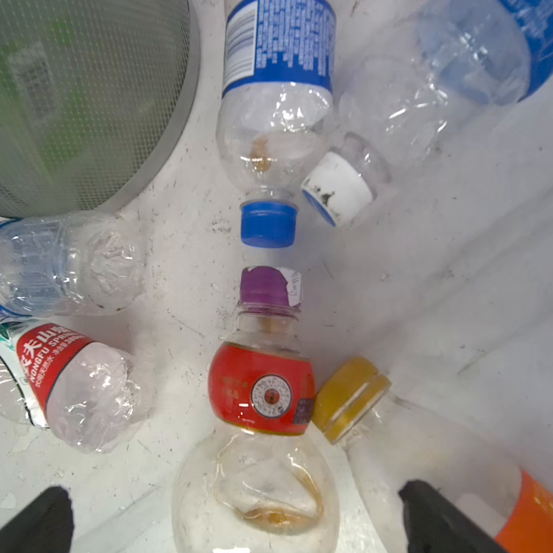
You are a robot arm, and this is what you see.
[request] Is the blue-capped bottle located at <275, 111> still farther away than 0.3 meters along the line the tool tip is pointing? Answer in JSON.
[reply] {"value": false}
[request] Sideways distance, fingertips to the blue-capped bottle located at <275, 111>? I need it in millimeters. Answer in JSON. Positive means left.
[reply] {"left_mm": -23}
